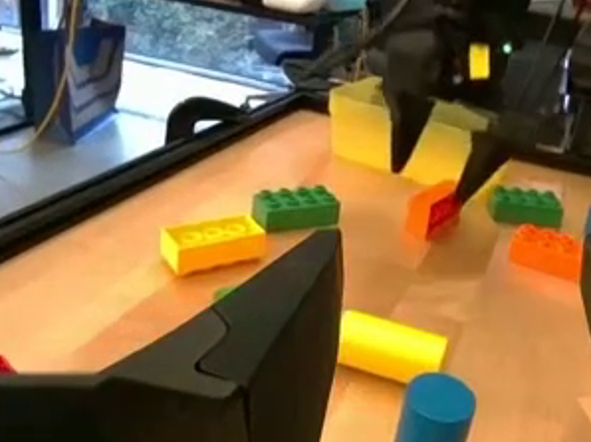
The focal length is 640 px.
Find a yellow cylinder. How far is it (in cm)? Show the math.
Location: (387, 343)
Opposite edges: (381, 378), (399, 321)
Apparent size = √((399 - 381)² + (378 - 321)²) = 60 px
True size ≈ 3.2 cm
Distance = focal length × true size / apparent size = 640 × 3.2 / 60 = 34.1 cm
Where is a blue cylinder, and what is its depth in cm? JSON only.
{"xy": [431, 433], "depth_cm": 25.3}
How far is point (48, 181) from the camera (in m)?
2.456
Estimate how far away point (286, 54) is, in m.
3.102
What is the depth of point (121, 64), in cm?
322.2
